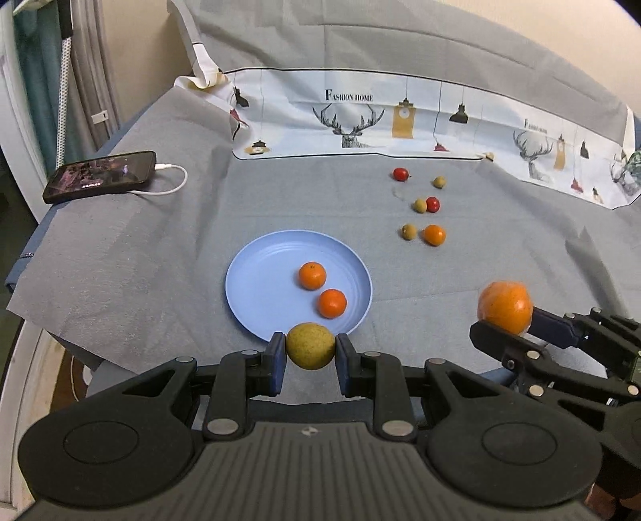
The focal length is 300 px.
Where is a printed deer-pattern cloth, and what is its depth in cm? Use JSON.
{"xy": [361, 115], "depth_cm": 69.9}
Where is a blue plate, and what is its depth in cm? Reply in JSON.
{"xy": [260, 289], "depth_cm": 40.6}
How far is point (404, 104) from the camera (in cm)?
67.5
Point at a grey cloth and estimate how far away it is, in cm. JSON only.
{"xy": [160, 260], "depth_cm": 32.0}
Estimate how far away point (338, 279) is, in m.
0.427
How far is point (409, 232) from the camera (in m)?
0.497
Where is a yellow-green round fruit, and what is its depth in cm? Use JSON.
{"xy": [311, 345], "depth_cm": 12.8}
